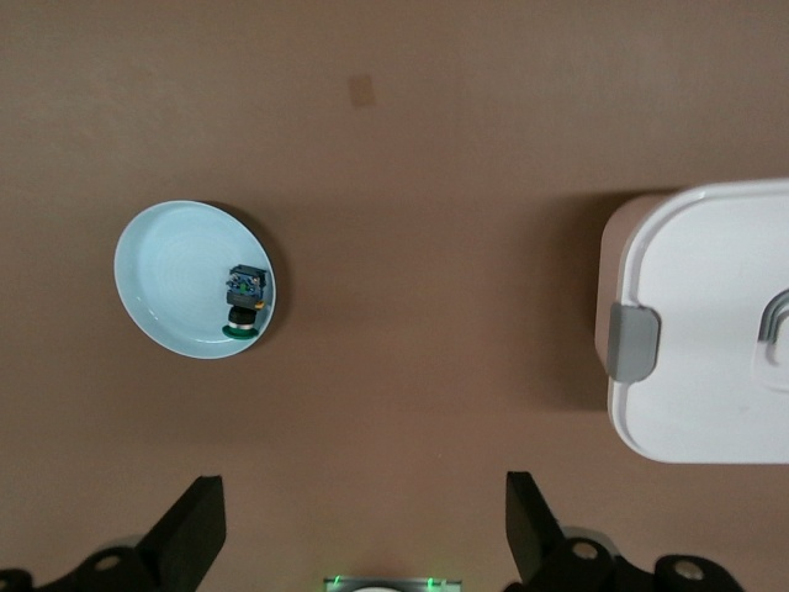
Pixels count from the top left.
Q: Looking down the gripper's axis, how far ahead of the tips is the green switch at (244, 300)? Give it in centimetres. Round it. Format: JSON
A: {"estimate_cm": 36}
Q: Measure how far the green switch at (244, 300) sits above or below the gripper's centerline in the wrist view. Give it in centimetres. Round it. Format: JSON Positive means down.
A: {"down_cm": -3}
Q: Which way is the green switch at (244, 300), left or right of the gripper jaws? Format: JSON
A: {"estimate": "left"}
